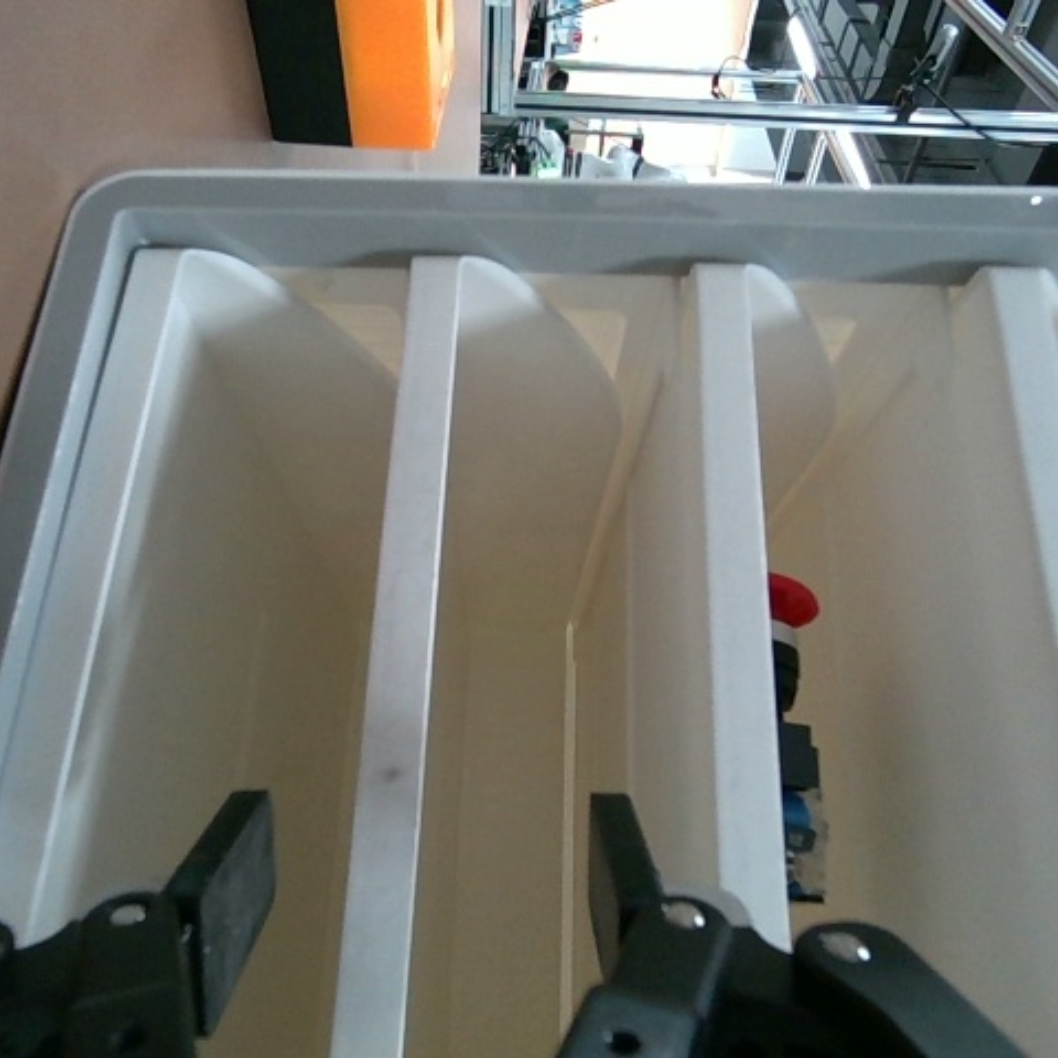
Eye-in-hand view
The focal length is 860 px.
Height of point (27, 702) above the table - 2 centimeters
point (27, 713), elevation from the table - 2 centimeters
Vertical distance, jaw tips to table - 10 centimeters
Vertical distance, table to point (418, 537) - 9 centimeters
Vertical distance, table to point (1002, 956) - 21 centimeters
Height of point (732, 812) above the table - 15 centimeters
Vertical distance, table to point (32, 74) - 0 centimeters
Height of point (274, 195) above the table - 5 centimeters
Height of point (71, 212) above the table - 0 centimeters
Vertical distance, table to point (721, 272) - 15 centimeters
